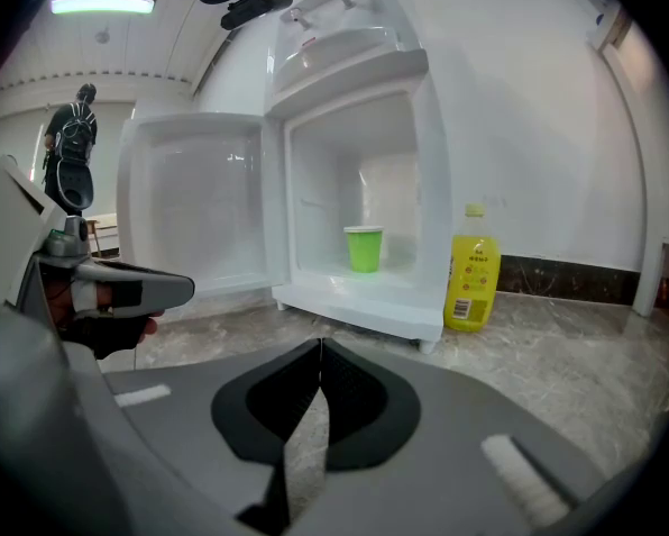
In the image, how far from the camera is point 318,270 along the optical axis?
0.335 m

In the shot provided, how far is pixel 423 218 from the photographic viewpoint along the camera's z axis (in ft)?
0.663

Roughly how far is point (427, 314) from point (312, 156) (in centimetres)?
36.7

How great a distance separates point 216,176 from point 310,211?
8.02 inches

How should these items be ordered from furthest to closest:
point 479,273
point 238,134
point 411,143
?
1. point 411,143
2. point 238,134
3. point 479,273

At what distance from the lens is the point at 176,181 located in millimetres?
215

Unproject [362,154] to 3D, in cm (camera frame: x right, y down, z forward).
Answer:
(7.1, -27.7, 36.5)

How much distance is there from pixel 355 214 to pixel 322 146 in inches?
7.13

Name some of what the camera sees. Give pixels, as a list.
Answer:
- pale rectangular strip (515,475)

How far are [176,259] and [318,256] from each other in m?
0.288

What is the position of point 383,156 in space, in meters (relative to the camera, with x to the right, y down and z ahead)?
(0.118, -0.257, 0.345)

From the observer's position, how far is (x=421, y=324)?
0.196 meters

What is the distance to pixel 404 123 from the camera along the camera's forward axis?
0.243 m

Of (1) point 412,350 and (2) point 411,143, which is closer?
(1) point 412,350

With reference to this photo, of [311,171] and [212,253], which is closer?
[212,253]

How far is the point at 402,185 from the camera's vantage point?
0.343 metres

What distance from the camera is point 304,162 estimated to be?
0.312m

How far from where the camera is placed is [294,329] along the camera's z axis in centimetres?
26.8
